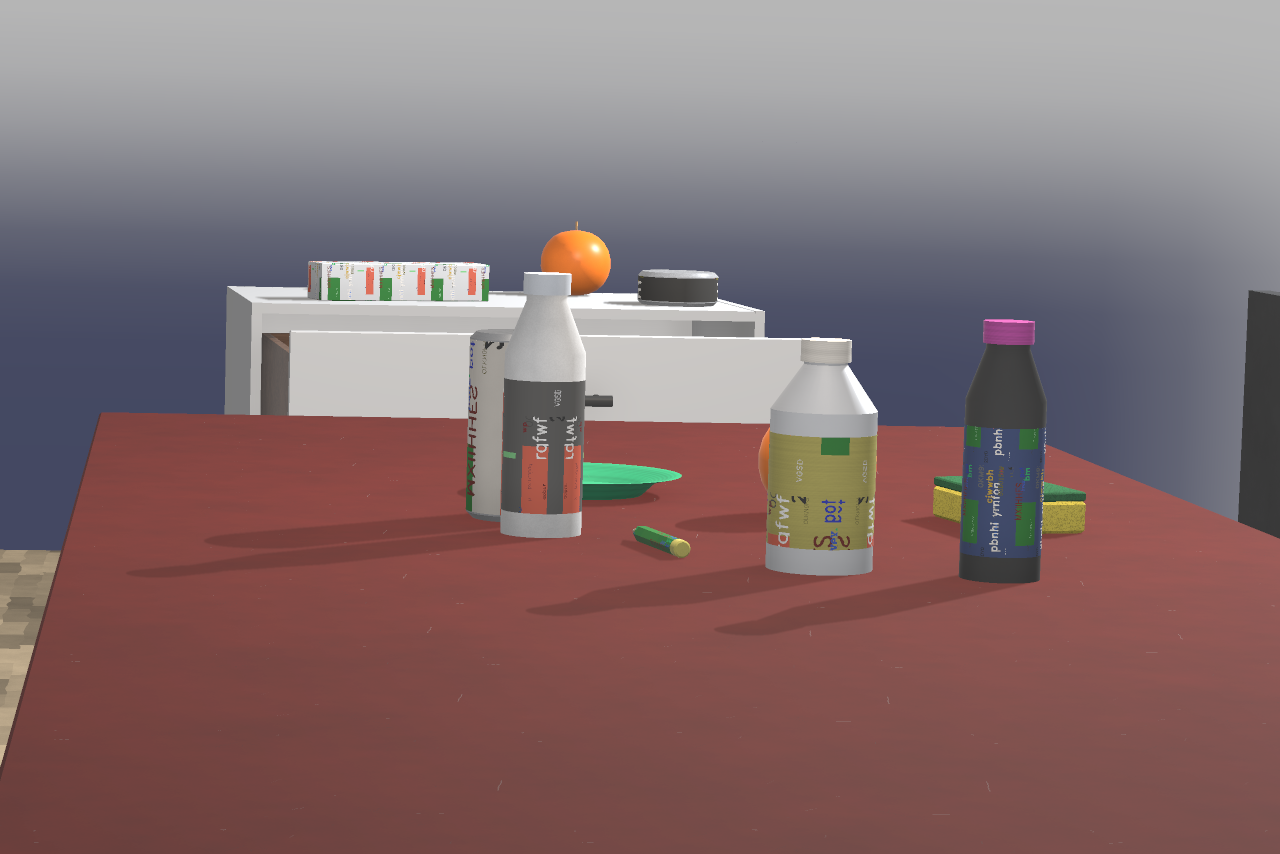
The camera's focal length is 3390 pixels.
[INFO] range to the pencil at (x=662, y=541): 2.06 m
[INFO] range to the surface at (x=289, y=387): 3.20 m
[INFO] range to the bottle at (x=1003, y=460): 1.97 m
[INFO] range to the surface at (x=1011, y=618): 1.84 m
